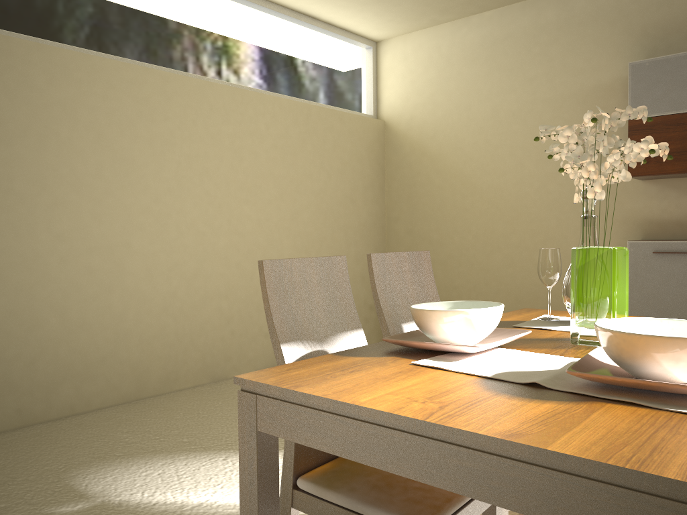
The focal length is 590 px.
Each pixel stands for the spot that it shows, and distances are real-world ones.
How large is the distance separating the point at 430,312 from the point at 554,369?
0.31 metres

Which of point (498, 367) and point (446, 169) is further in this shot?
point (446, 169)

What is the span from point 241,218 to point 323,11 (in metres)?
1.98

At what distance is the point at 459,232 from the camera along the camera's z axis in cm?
539

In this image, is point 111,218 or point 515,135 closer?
point 111,218

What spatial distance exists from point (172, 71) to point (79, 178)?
3.57ft

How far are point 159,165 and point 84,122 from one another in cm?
55

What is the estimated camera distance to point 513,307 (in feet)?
16.7

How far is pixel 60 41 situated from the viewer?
143 inches

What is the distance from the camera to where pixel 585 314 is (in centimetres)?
150

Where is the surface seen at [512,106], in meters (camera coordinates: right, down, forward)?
(1.42, -1.27, 5.02)

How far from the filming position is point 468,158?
530 cm

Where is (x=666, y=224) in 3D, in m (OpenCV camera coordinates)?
(2.32, -0.23, 4.28)

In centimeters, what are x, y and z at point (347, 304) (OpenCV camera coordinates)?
(1, 14, 177)

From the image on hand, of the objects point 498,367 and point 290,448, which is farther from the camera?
point 290,448

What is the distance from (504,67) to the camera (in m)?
5.05

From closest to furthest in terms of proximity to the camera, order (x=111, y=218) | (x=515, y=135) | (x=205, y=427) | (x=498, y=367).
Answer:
(x=498, y=367) → (x=205, y=427) → (x=111, y=218) → (x=515, y=135)

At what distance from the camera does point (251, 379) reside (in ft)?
3.94

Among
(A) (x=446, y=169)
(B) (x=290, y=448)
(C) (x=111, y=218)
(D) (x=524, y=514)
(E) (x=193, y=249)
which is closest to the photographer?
(D) (x=524, y=514)

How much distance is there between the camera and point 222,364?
14.6 feet

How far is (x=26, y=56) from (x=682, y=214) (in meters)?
4.36

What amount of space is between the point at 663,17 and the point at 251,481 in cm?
447

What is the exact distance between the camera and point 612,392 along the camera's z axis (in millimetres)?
1058
